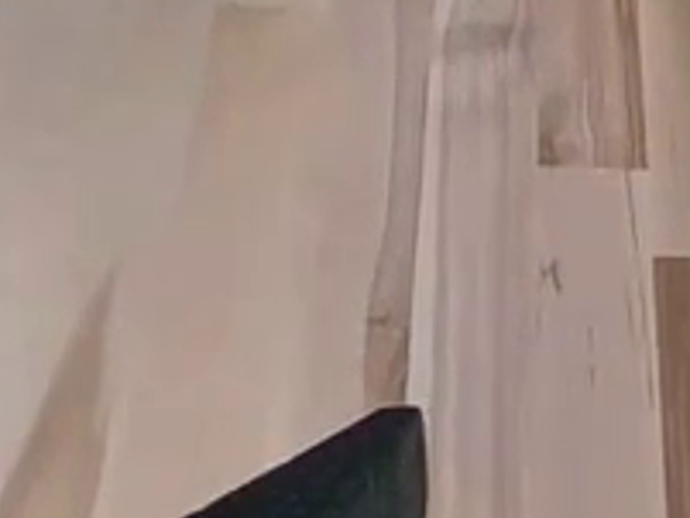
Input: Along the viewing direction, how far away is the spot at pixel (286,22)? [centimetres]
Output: 48.4
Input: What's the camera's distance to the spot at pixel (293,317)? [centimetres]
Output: 41.1
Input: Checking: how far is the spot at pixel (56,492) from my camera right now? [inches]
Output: 15.2
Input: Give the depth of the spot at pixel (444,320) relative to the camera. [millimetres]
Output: 404
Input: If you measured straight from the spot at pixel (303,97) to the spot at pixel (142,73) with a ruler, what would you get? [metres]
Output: 0.064
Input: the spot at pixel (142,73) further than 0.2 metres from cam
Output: yes
